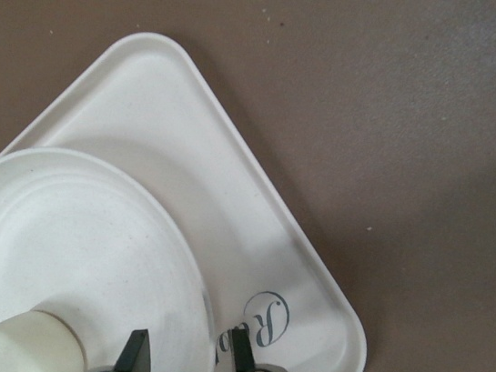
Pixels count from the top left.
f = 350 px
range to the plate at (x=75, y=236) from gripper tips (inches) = 4.1
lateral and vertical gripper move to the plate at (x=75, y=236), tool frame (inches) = 2.9 left, 1.7 up
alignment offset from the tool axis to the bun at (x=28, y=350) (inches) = 3.7 left, 0.7 down
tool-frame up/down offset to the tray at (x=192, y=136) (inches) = 4.0 up
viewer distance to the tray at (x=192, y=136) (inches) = 7.6
